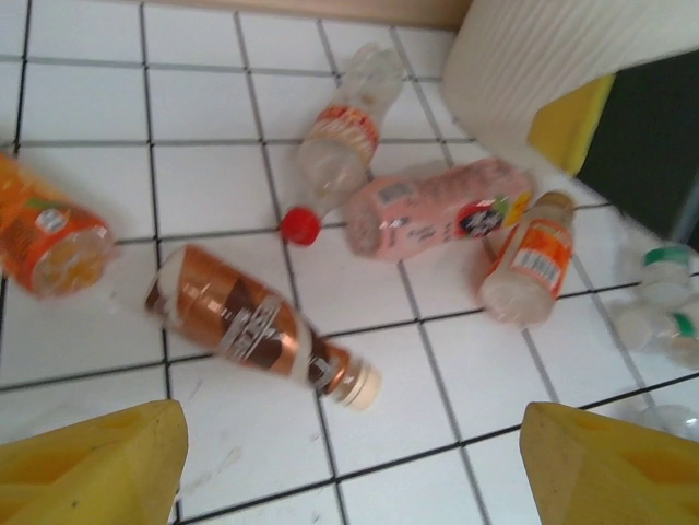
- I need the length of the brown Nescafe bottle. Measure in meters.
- About 0.163 m.
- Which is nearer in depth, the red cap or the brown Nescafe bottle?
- The brown Nescafe bottle.
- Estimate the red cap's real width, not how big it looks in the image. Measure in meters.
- About 0.029 m.
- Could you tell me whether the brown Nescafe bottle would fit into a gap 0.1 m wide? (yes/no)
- Yes.
